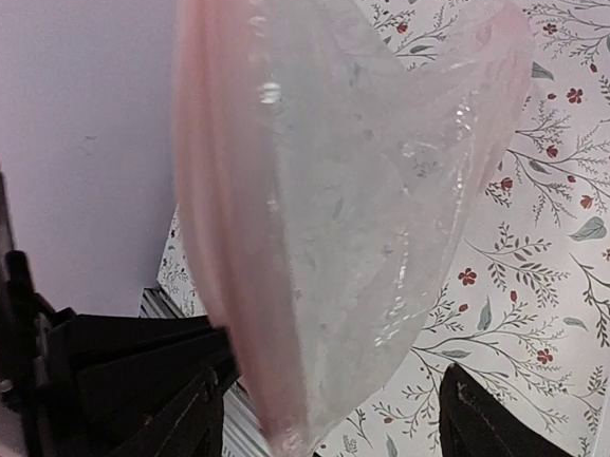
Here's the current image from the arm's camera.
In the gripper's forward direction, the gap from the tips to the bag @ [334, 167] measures 25.2 cm.
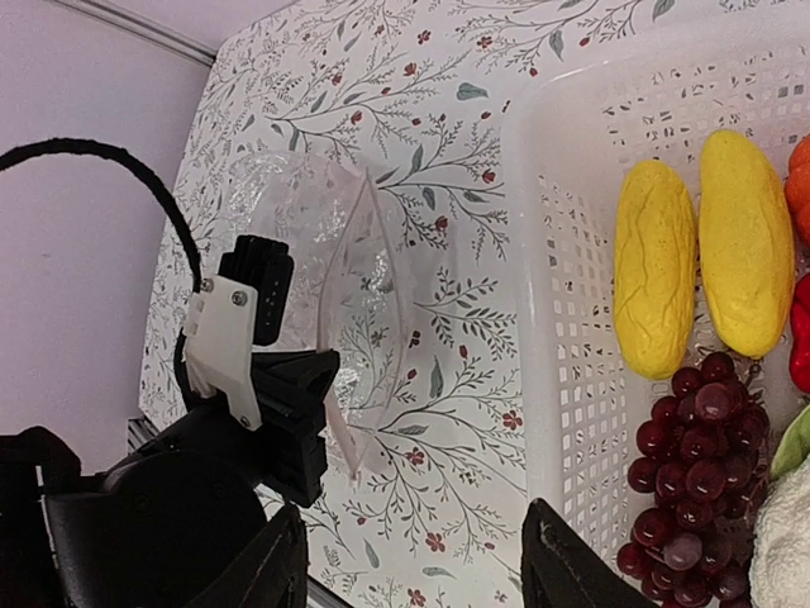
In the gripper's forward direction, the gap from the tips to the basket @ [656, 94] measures 15.1 cm.
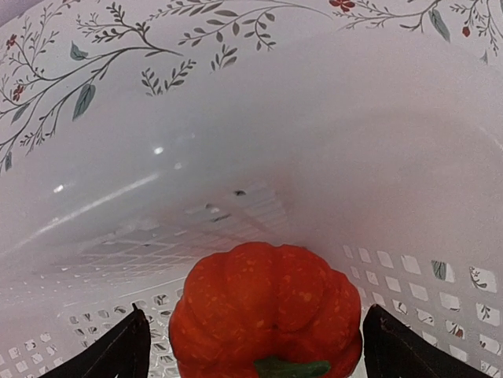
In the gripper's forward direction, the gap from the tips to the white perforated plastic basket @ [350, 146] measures 6.7 cm.
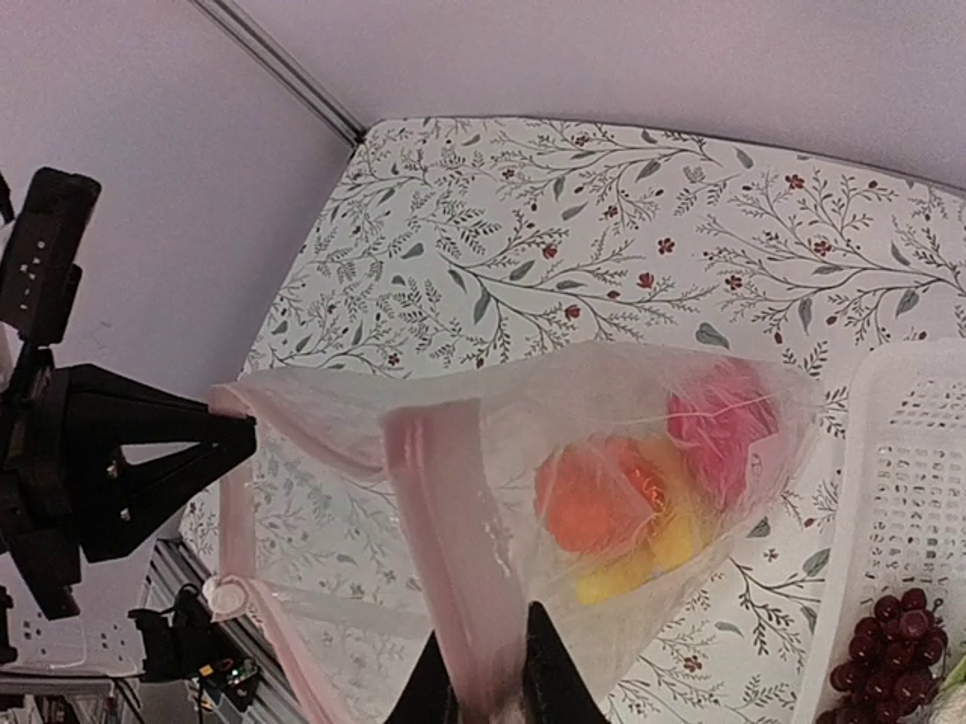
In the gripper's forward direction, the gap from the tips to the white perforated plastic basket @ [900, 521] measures 14.2 cm.
